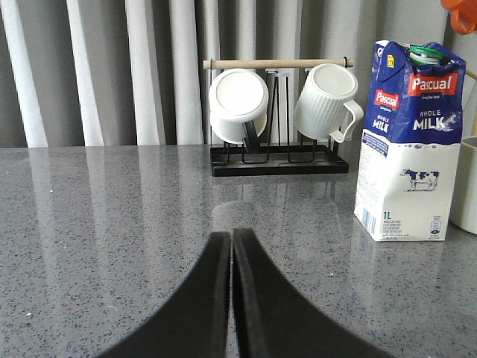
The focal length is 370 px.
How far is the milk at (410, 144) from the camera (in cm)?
36.8
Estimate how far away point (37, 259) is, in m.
0.36
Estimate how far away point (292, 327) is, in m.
0.06
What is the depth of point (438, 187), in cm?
36.4
